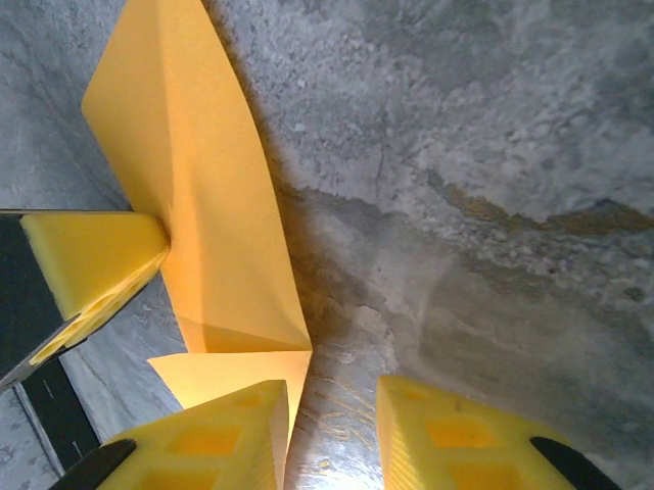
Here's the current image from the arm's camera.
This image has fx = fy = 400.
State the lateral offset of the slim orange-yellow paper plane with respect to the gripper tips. left 50 millimetres
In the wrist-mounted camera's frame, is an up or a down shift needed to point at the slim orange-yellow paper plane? up
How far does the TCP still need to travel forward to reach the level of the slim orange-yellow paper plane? ~57 millimetres
